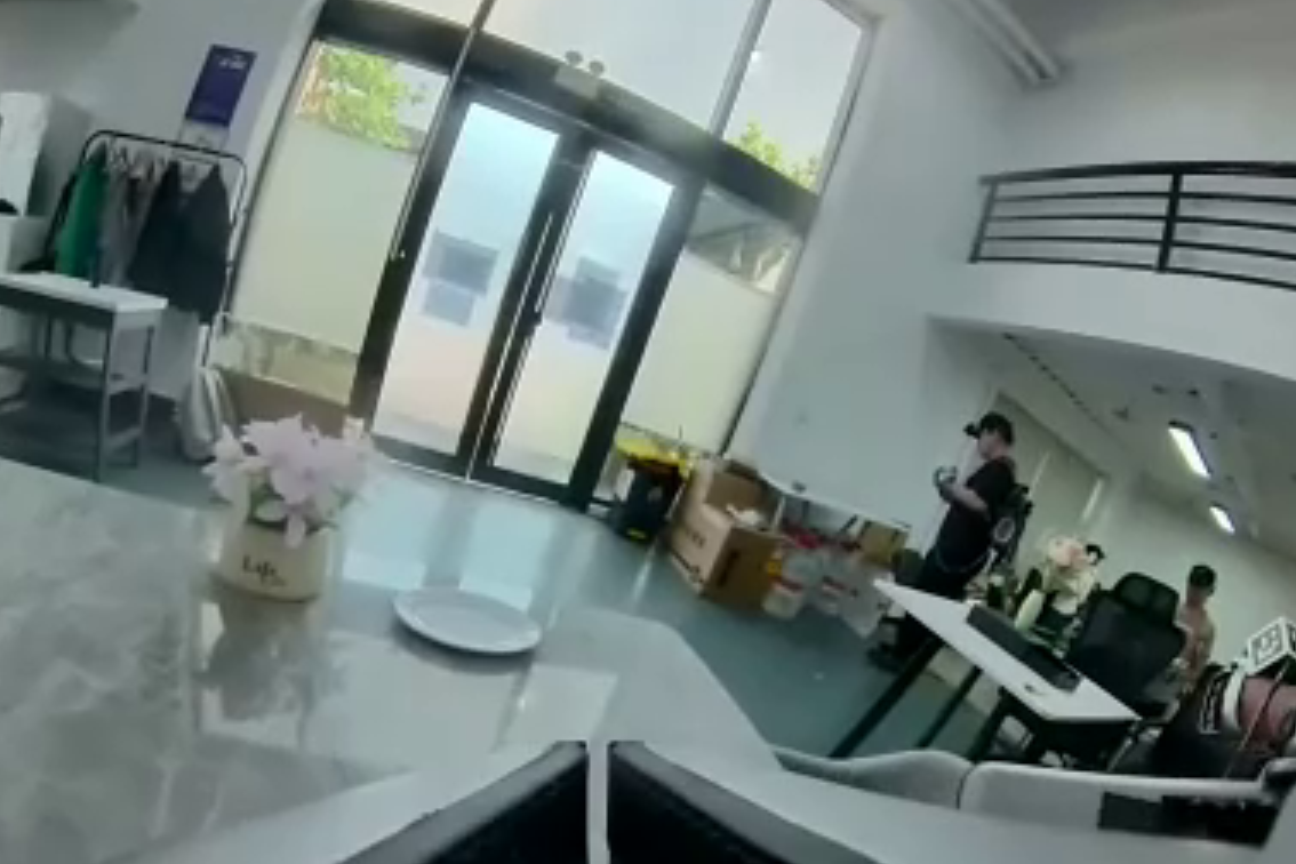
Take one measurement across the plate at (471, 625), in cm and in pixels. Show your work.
Physical size ~ 17.2 cm
Opposite edges: (395, 600), (535, 647)
Size in pixels = sqrt((535 - 395)**2 + (647 - 600)**2) = 148 px
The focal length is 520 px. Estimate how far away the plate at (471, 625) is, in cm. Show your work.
Depth = focal length * physical size / size in pixels = 520 * 17.2 / 148 = 60.4 cm
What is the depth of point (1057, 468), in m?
4.553
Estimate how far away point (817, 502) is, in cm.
322.5
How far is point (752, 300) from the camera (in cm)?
347.4
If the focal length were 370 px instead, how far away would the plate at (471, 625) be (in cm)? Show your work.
Depth = focal length * physical size / size in pixels = 370 * 17.2 / 148 = 43.0 cm
